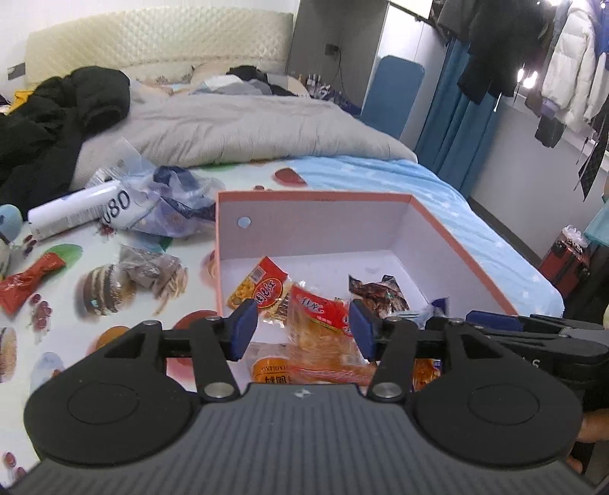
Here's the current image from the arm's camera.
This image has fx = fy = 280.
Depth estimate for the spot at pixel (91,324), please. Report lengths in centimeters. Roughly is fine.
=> 28
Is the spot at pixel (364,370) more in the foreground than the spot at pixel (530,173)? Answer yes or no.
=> Yes
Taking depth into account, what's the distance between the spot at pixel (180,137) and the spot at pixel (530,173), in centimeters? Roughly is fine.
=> 215
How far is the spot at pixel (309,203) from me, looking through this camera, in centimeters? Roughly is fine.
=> 39
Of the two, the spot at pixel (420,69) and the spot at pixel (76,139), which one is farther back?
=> spot at pixel (420,69)
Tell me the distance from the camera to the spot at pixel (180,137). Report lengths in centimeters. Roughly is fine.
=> 59
